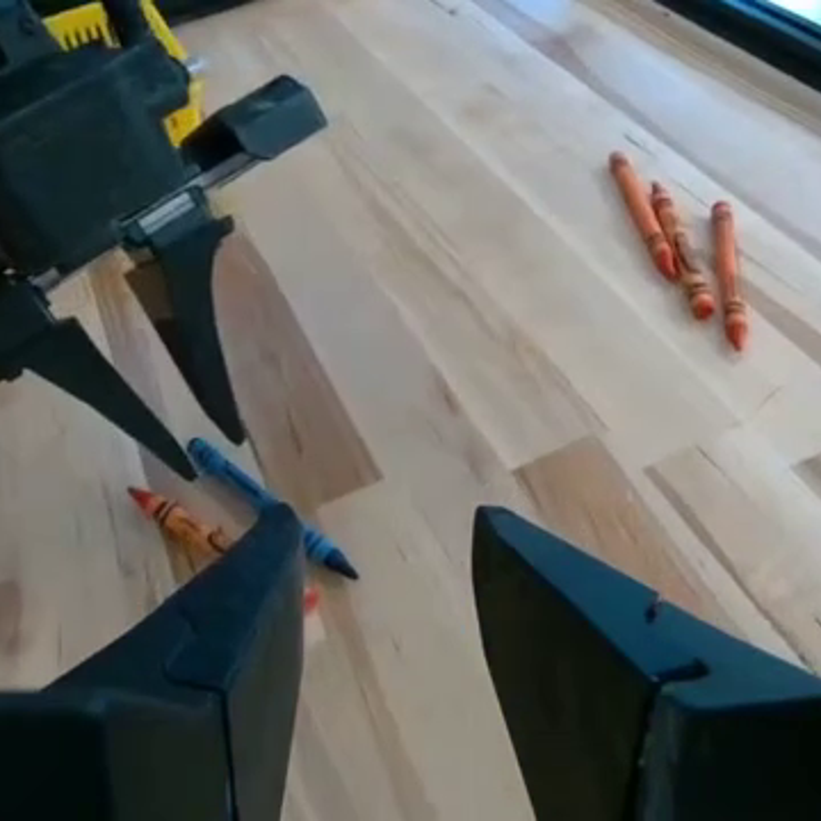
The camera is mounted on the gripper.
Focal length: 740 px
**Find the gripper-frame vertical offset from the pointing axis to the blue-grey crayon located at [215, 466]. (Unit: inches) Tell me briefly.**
It's 2.8 inches down.

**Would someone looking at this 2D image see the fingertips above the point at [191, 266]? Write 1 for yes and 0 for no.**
0.

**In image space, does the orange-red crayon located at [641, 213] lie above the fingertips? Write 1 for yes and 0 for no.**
1.

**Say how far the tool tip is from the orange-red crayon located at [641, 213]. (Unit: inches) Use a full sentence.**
Measured at the fingertips, my distance to the orange-red crayon located at [641, 213] is 12.1 inches.

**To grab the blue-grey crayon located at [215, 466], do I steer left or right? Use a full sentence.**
With respect to the fingers, the blue-grey crayon located at [215, 466] is located on the left.

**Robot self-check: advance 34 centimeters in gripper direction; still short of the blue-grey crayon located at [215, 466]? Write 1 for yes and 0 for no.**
0

